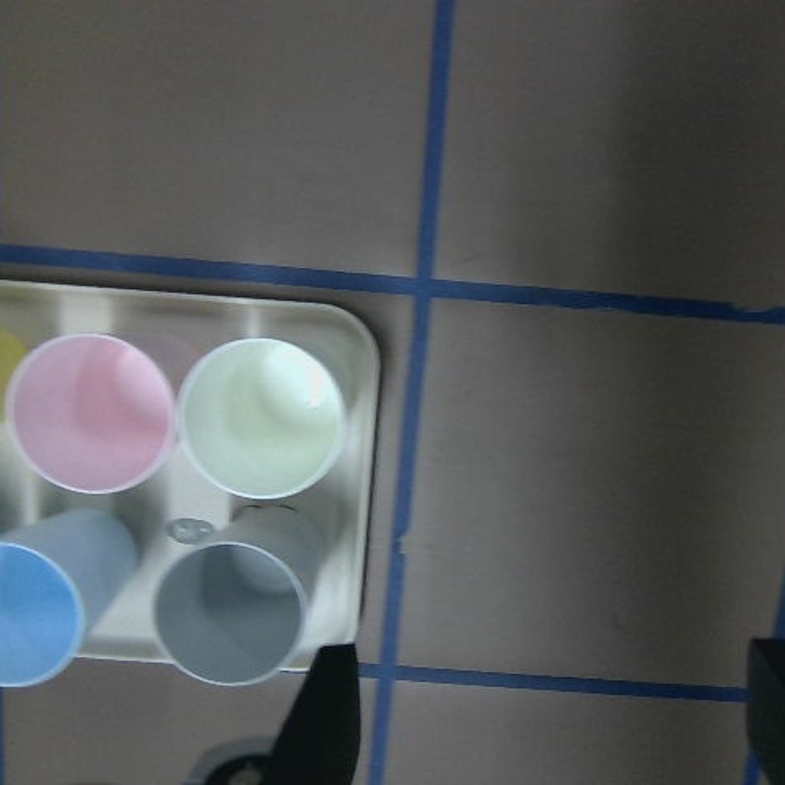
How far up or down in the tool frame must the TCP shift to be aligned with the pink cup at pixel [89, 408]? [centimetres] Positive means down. -3
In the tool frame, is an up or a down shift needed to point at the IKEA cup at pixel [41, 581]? down
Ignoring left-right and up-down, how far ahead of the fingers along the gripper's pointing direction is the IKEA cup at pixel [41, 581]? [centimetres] 24
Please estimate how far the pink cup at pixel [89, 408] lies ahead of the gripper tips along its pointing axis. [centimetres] 23
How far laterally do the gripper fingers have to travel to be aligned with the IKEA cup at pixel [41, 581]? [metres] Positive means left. 0.25
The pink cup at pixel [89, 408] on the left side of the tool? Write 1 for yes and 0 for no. 1
